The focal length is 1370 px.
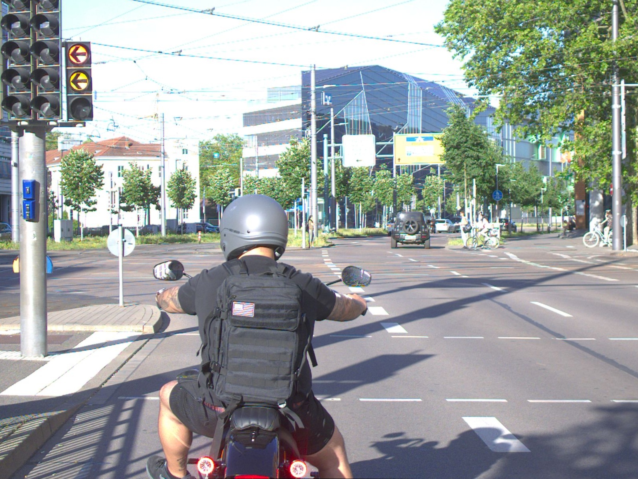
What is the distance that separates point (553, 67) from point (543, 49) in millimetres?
1303

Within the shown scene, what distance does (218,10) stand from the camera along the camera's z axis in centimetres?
2713

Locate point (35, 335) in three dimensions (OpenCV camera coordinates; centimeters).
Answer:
(-347, 116, 1666)

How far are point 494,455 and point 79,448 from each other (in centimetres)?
270

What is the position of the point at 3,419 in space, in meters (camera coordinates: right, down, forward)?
(-2.21, 1.25, 9.55)

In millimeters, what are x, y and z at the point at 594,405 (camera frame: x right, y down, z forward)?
(2246, 1343, 11179)

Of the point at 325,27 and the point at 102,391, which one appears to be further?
the point at 325,27

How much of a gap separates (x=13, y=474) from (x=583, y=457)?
11.8 feet

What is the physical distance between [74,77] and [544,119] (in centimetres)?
5817

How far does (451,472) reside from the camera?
819cm

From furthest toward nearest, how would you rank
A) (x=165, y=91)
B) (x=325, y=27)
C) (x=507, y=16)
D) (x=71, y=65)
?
(x=507, y=16) > (x=165, y=91) > (x=325, y=27) > (x=71, y=65)

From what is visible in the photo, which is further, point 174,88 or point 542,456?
point 174,88

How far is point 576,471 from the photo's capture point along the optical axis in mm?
8275

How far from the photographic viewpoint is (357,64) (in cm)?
3627

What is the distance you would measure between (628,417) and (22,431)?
183 inches

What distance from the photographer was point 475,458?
8.66 m

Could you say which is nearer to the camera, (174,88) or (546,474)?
(546,474)

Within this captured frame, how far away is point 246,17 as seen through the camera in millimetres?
27811

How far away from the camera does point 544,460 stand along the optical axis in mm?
8665

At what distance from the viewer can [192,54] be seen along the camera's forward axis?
107ft

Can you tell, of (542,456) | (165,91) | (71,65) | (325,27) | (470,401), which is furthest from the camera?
(165,91)

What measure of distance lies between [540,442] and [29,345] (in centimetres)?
770

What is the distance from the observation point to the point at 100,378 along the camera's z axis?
491 inches
